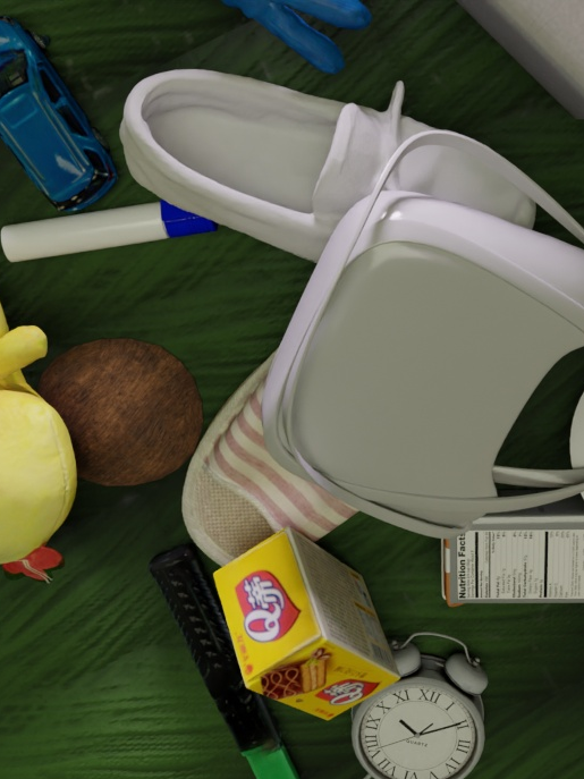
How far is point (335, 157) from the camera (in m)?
0.56
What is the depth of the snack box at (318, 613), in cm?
65.9
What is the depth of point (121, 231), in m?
0.64
